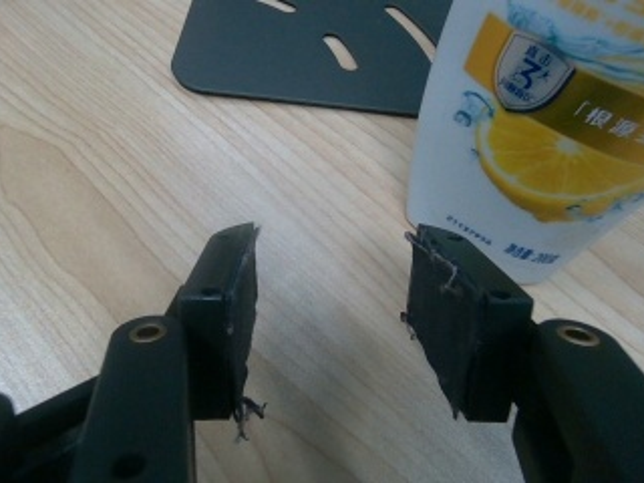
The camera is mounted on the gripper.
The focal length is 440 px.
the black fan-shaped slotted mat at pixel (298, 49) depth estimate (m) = 0.182
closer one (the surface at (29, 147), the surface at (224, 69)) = surface at (29, 147)
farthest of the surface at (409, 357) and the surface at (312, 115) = surface at (312, 115)
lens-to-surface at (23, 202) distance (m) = 0.127
